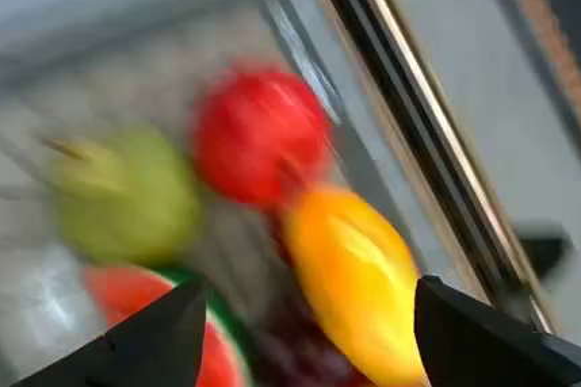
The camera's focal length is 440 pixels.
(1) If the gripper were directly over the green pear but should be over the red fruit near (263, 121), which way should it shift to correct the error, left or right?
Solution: Right
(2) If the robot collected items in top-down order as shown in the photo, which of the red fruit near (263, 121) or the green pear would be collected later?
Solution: The green pear
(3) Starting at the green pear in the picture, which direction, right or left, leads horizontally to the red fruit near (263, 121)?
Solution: Right
